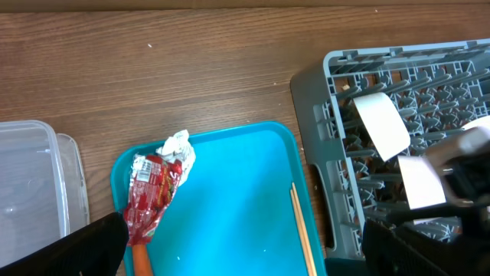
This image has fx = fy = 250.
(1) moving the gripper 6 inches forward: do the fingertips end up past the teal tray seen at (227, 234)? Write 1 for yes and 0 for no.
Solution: 0
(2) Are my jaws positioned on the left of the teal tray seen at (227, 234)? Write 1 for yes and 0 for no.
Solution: 0
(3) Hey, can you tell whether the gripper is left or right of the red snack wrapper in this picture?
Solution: Right.
